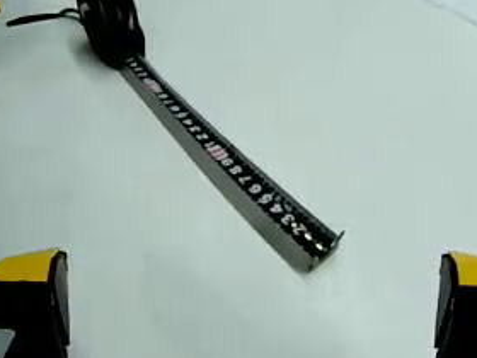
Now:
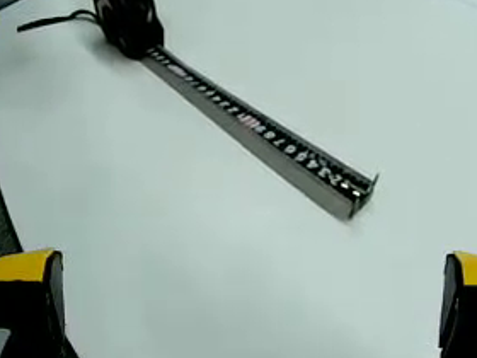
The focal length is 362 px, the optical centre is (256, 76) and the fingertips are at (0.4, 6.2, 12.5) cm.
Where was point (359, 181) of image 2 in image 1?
[323, 234]
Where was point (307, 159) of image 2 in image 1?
[271, 202]
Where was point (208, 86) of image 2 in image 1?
[182, 106]
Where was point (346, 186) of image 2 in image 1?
[309, 238]
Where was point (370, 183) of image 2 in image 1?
[335, 237]
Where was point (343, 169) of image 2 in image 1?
[308, 218]
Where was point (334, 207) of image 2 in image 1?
[294, 258]
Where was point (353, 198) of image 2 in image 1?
[313, 253]
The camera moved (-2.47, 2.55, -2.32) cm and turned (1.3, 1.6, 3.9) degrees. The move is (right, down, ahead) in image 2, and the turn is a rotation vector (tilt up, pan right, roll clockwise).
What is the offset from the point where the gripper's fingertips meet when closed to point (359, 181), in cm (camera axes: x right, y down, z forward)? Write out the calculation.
Same point in image 1: (323, 234)
Lens distortion: too large to triangulate
Depth ≈ 21.1 cm
Right of the camera ≈ 6.4 cm
Down from the camera ≈ 6.5 cm
Offset = (right, down, depth) - fingertips = (6.4, 6.5, 21.1) - (0.4, 6.2, 12.5) = (6.0, 0.3, 8.6) cm
Between the fingers? no
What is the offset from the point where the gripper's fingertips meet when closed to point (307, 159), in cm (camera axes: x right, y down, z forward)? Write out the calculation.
Same point in image 1: (271, 202)
Lens distortion: small
Corrected for the turn = (271, 202) rotated by (-1.3, -1.6, -3.9) degrees = (270, 210)
Shift in y = 210 - 159 = 51 px
Pixels from centre = 210 - 76 = 134 px
Depth = (focal length · move down - pixels from centre · move ahead) / shift = (362 · 2.55 - 134 · (-2.32)) / 51 = (923.1 - (-310.88)) / 51 = 1233.98 / 51 = 24.2 cm
Right of the camera ≈ 3.5 cm
Down from the camera ≈ 5.7 cm
Offset = (right, down, depth) - fingertips = (3.5, 5.7, 24.2) - (0.4, 6.2, 12.5) = (3.1, -0.5, 11.7) cm
Between the fingers? no
